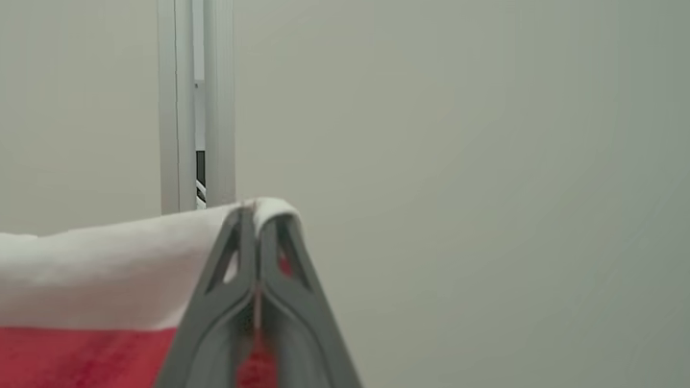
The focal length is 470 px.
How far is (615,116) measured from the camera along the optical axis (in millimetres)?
507

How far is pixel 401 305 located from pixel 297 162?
178mm

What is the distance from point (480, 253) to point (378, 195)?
114mm

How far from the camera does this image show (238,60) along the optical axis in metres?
0.474

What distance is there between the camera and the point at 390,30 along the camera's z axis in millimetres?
489

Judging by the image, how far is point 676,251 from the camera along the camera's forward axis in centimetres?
51.4

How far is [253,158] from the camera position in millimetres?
487

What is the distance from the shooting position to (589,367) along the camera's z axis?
511 millimetres

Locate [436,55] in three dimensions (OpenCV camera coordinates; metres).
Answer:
(0.088, -0.139, 0.493)

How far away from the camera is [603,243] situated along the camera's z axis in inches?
20.08

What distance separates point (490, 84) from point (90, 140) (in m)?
0.413

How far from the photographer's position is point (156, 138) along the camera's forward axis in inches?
18.64

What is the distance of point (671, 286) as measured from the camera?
1.686 feet

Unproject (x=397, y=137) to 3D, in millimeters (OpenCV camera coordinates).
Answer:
(50, -58, 496)

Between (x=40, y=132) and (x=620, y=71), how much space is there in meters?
0.590

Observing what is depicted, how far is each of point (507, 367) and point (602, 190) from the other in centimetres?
19.4

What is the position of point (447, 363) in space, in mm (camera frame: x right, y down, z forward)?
(98, 167, 505)

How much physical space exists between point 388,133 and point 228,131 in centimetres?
16.4
